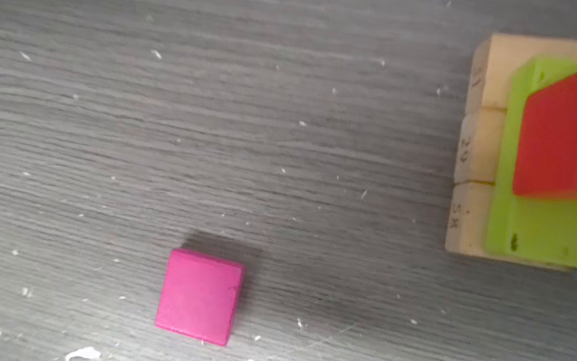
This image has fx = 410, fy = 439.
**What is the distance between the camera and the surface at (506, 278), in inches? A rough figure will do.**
6 in.

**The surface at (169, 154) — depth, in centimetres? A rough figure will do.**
17 cm.

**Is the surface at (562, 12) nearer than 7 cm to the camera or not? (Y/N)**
N.

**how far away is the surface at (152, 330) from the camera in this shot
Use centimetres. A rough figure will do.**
16 cm.

